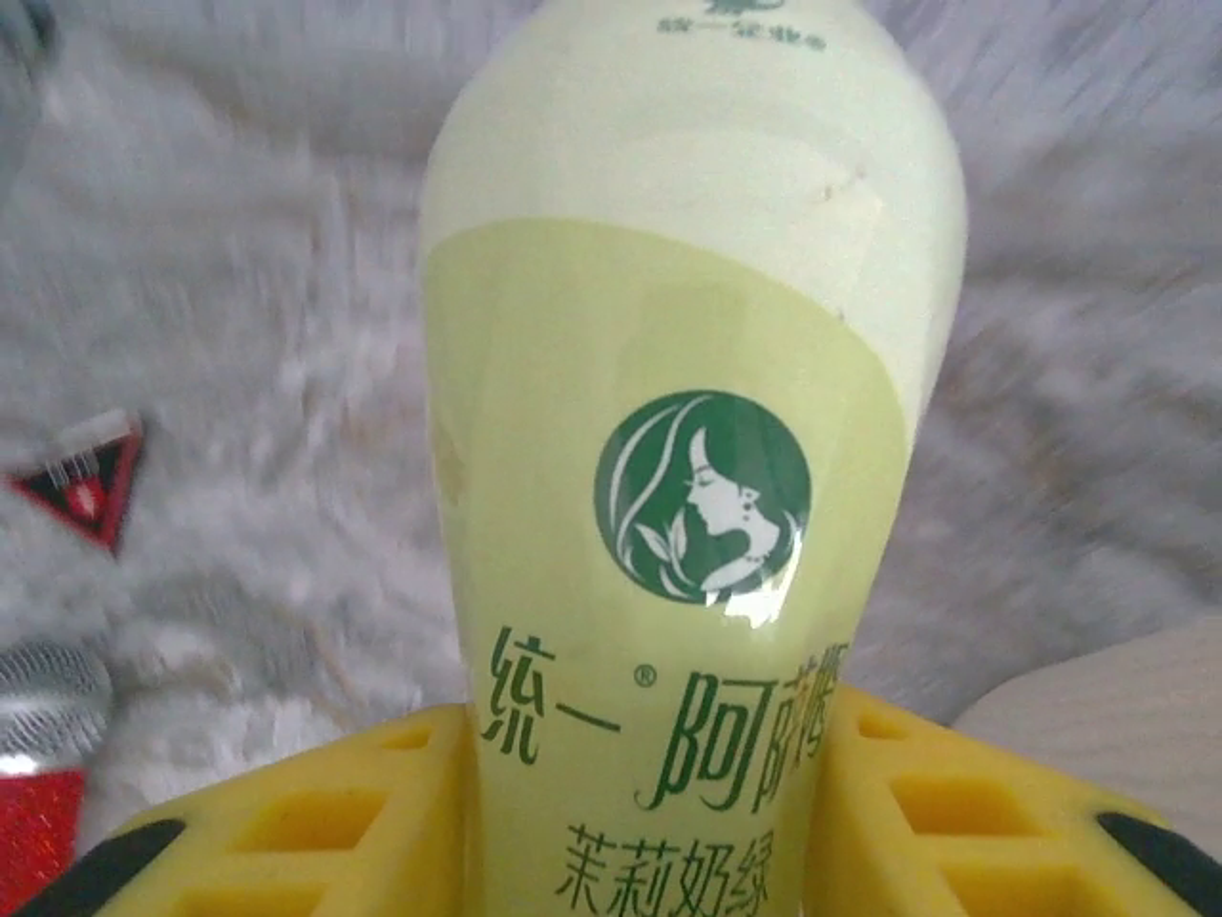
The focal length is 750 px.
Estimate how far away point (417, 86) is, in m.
0.45
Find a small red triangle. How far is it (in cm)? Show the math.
Location: (83, 482)
Edge pixels: (58, 518), (127, 417)
Apparent span = √((127 − 58)² + (518 − 417)²) = 122 px
Real span ≈ 5.3 cm
Depth = focal length × real span / apparent span = 750 × 5.3 / 122 = 32.6 cm
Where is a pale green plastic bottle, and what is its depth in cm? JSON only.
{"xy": [694, 224], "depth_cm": 5.7}
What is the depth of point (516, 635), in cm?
6.3
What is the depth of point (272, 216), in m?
0.40
